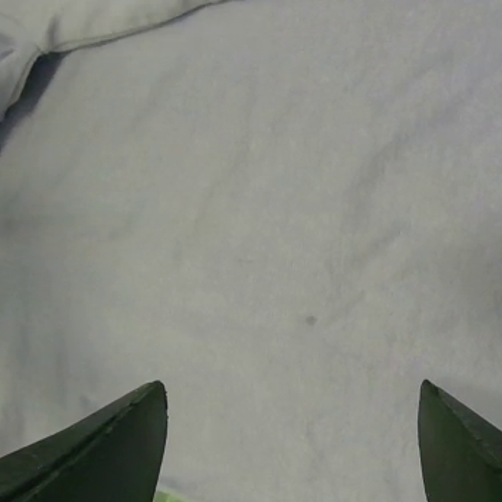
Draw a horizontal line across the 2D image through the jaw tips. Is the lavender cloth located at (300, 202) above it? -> Yep.
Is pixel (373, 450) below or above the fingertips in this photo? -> Below.
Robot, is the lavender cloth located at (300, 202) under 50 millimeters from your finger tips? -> Nope.
